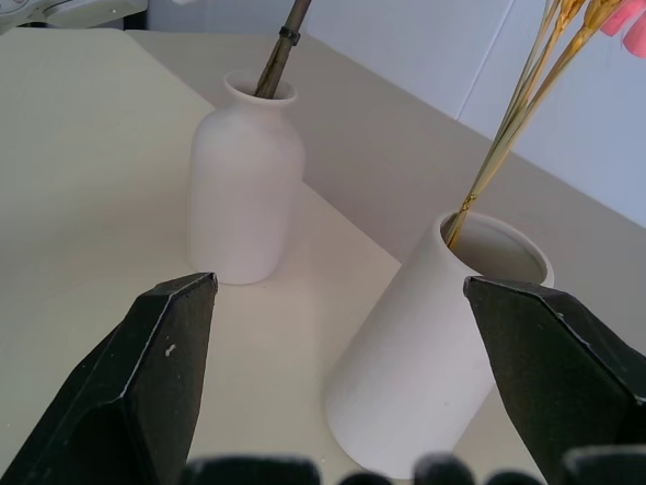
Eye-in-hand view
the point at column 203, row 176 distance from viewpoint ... 0.284 m
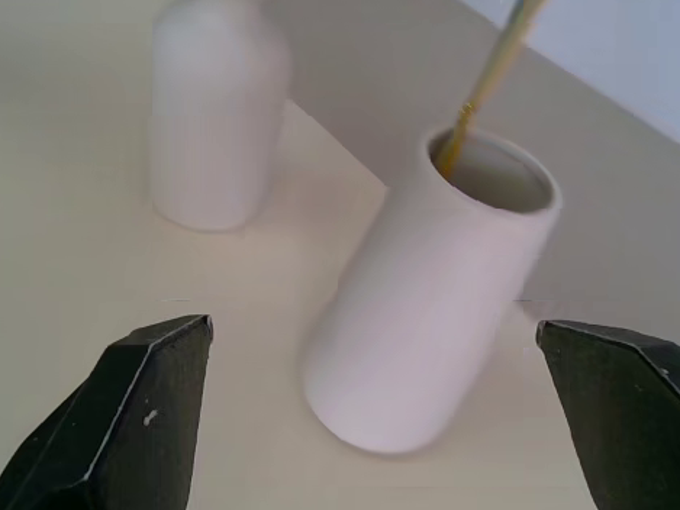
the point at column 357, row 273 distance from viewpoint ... 0.242 m
